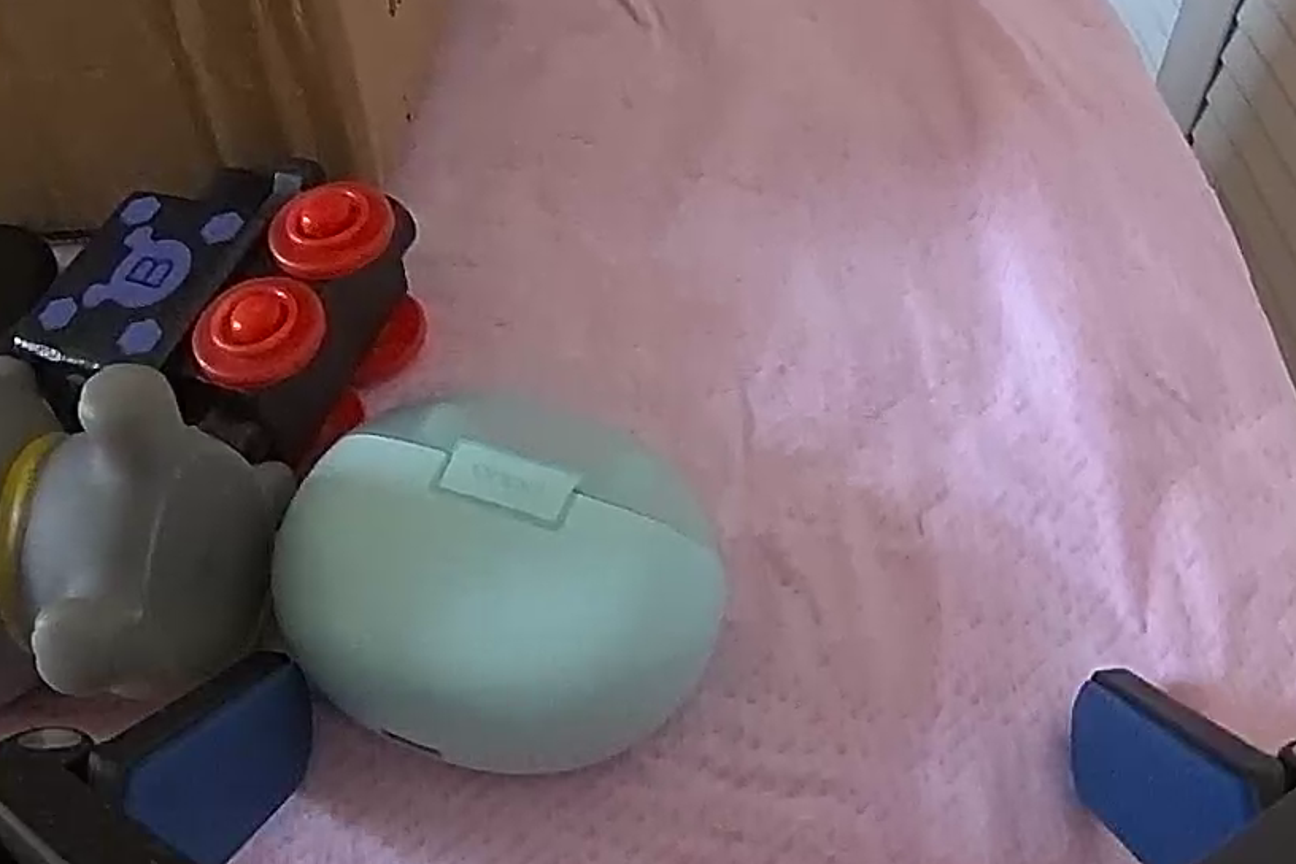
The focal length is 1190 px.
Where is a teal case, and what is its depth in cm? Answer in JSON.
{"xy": [499, 574], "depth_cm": 13.7}
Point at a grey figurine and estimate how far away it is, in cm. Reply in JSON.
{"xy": [7, 534], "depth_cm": 12.4}
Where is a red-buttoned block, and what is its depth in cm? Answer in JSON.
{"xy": [245, 312], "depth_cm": 15.6}
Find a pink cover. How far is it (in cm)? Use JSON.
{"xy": [896, 200], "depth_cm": 21.1}
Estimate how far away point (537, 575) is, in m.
0.138
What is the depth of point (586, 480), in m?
0.147
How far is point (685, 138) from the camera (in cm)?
22.2
